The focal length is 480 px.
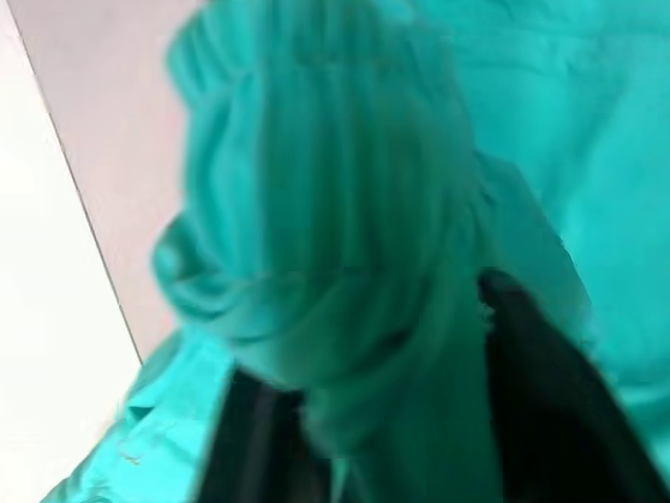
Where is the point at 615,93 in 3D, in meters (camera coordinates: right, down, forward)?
(0.114, -0.065, 0.186)

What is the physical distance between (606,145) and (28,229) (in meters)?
0.348

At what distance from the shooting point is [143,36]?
292mm

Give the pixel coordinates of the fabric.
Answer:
(324, 259)

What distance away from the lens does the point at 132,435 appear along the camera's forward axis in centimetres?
19.5

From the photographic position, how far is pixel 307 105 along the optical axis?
2.38 inches

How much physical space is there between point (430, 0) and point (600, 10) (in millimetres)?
73

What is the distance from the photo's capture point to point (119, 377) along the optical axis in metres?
0.279

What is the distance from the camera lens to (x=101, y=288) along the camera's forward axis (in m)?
0.291

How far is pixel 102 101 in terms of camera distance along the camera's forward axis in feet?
0.994

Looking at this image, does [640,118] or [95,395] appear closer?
[640,118]

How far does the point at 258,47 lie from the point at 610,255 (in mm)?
169

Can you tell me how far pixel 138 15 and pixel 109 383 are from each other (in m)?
0.229

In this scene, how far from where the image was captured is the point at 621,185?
0.182 m

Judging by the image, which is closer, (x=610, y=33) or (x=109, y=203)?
(x=610, y=33)

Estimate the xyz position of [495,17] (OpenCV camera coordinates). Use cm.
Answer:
(7.1, -10.5, 20.6)

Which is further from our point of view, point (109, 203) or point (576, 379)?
point (109, 203)

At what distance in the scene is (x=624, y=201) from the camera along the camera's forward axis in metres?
0.181
